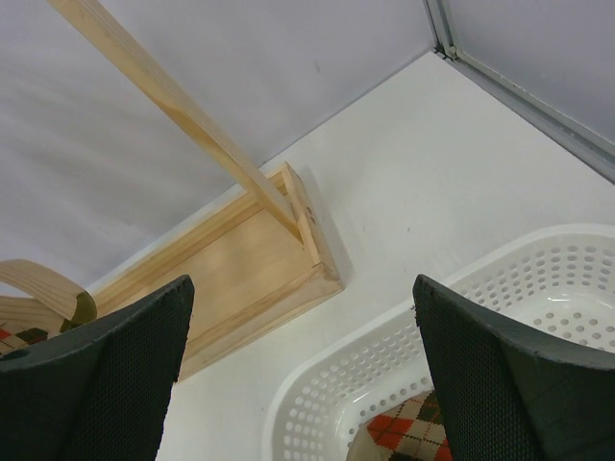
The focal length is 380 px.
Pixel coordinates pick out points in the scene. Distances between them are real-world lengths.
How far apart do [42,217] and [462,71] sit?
31.50 inches

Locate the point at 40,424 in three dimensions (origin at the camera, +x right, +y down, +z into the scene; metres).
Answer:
(-0.046, 0.033, 0.064)

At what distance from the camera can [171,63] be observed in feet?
1.941

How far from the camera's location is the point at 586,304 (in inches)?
13.08

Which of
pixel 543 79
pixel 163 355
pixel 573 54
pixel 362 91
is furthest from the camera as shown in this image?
pixel 362 91

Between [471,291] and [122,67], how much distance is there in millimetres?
364

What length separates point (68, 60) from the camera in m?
0.551

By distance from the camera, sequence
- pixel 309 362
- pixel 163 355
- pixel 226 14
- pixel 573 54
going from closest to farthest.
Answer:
pixel 163 355 → pixel 309 362 → pixel 573 54 → pixel 226 14

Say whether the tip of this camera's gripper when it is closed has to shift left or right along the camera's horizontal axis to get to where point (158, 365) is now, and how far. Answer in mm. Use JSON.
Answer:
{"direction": "left", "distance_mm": 43}

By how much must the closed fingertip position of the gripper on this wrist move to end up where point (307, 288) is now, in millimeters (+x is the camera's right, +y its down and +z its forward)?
(3, 49, 308)

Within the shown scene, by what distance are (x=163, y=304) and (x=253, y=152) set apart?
646 millimetres

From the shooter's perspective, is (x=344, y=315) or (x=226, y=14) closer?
(x=344, y=315)

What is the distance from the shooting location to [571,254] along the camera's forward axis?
0.310 meters

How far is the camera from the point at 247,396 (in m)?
0.470

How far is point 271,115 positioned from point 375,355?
49.1 centimetres

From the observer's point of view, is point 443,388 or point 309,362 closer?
point 443,388

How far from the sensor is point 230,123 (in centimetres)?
68.5

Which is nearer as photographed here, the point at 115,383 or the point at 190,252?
the point at 115,383

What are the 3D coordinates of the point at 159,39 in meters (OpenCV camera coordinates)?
(-0.223, -0.291, 0.565)

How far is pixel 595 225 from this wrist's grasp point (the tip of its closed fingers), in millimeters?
267

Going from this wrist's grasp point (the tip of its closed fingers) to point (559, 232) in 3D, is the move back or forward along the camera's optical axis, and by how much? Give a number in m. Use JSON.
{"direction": "forward", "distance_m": 0.150}

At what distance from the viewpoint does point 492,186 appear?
449 mm

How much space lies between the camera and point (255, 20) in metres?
0.582

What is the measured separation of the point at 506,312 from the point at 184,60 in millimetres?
572

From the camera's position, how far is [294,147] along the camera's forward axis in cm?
70.4

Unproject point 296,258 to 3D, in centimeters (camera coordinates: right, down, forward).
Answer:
(-1.3, 4.0, 54.4)

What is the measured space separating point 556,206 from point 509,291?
0.420 feet
